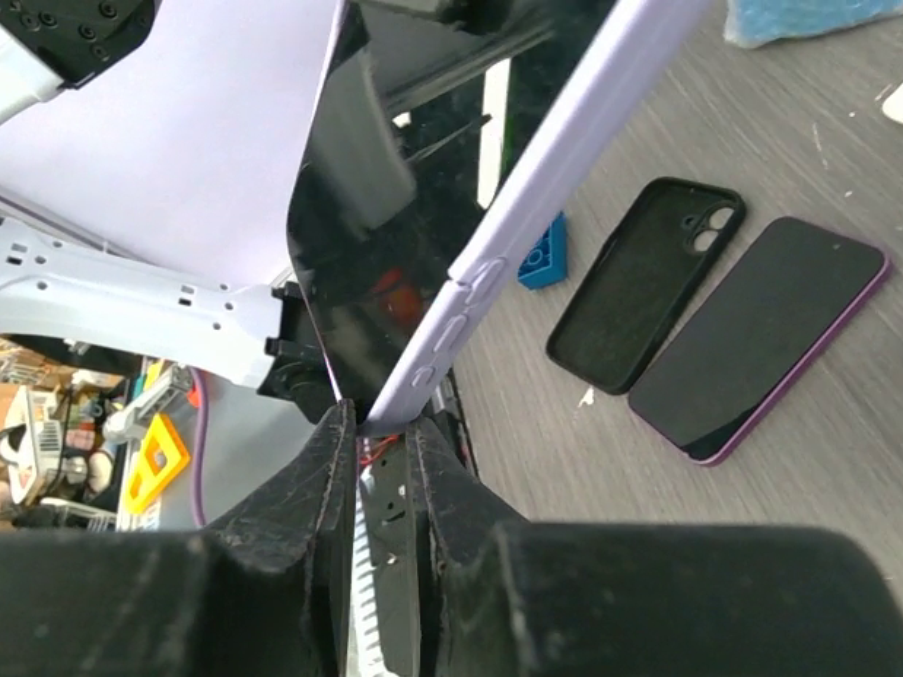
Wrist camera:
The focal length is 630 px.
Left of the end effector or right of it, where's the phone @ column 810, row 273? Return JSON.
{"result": "right"}

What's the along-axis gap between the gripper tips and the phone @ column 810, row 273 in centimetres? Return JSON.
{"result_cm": 17.2}

